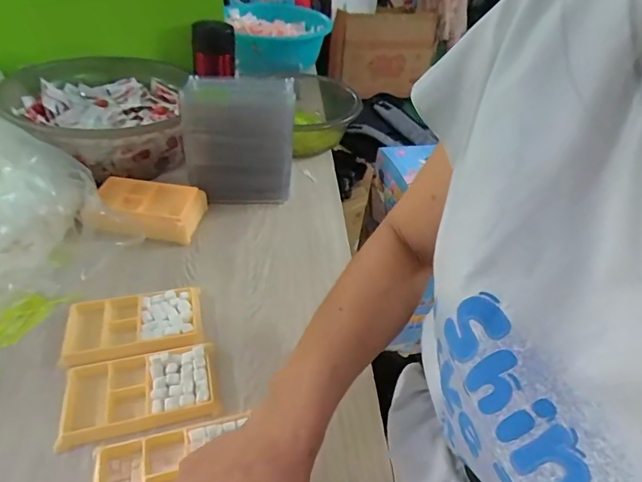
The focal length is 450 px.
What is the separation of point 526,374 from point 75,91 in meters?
0.831

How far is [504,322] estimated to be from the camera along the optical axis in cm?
21.4

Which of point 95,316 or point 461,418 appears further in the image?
point 95,316

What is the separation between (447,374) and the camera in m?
0.248

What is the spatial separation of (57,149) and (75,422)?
0.368 m

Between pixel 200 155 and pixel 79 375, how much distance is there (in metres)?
0.311

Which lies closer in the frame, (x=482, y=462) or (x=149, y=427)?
(x=482, y=462)

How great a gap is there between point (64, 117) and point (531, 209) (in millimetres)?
753

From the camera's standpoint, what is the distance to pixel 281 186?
2.115 feet

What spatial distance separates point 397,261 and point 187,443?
238 mm

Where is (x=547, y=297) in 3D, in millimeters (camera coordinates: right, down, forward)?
(106, 26, 207)

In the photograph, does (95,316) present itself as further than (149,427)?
Yes

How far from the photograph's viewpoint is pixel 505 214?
21.7cm

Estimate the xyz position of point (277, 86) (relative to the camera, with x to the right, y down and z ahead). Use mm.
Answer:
(-62, -221, 636)

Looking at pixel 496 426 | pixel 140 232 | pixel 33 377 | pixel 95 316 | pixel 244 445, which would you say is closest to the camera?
pixel 496 426

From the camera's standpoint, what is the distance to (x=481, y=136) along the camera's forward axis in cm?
23.8

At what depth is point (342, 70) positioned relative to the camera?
2598 millimetres

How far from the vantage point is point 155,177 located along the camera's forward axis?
0.710 meters

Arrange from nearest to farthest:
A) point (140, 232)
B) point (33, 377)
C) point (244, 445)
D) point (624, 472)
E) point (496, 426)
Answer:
1. point (624, 472)
2. point (496, 426)
3. point (244, 445)
4. point (33, 377)
5. point (140, 232)

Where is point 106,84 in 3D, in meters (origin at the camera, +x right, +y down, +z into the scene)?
(-0.383, -0.279, 0.795)

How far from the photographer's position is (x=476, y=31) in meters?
0.280

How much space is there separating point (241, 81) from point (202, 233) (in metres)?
0.224

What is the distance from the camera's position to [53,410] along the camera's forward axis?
406 mm
